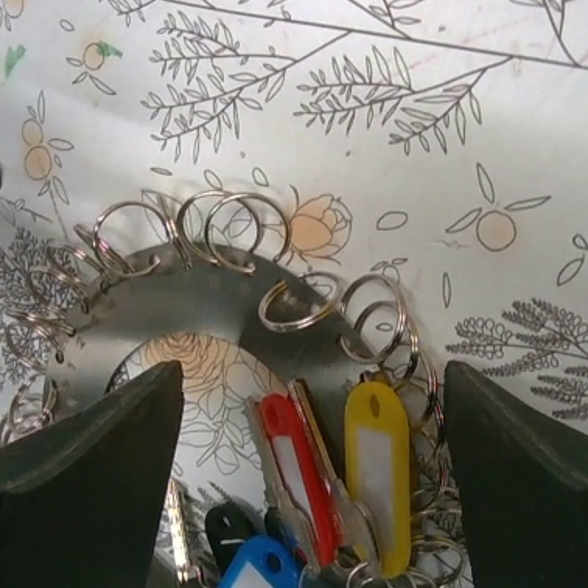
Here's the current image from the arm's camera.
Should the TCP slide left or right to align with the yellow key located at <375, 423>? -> right
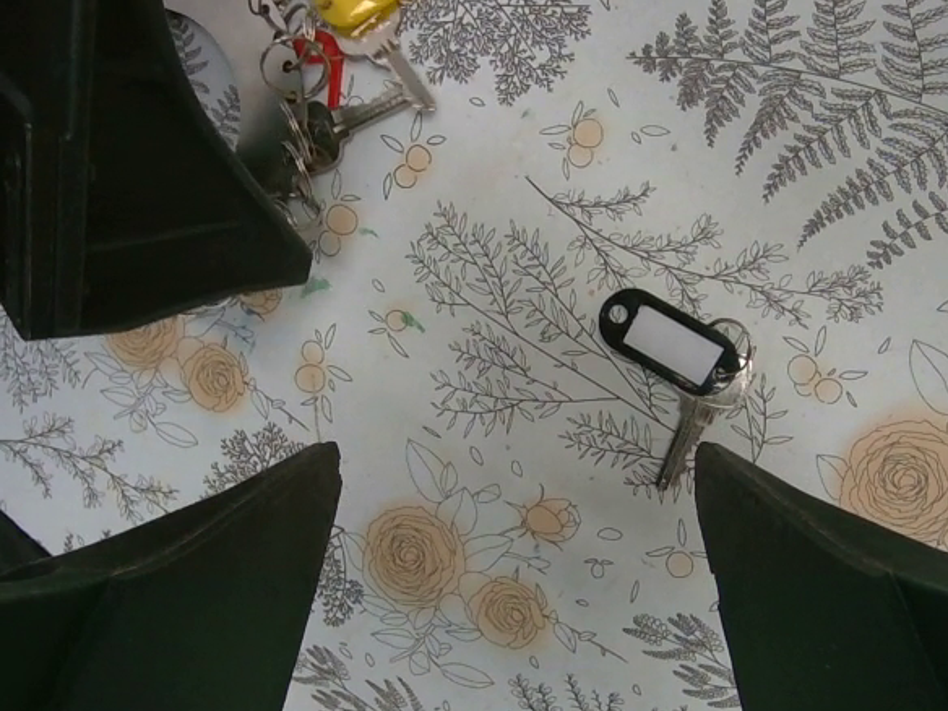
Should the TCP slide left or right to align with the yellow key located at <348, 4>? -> left
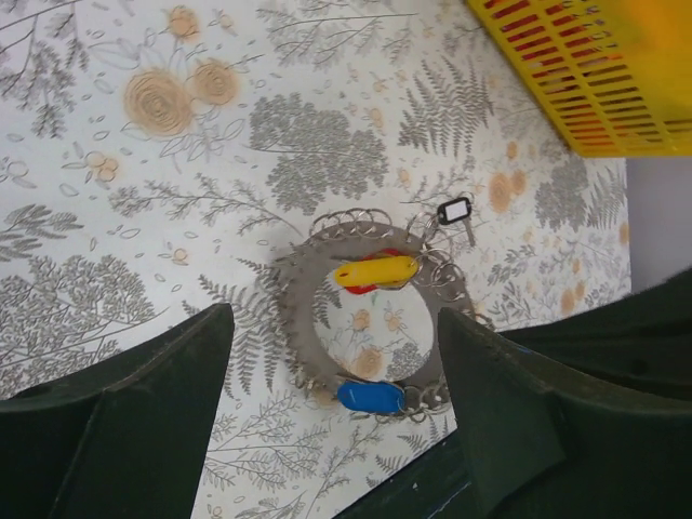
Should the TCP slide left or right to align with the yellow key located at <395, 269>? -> right
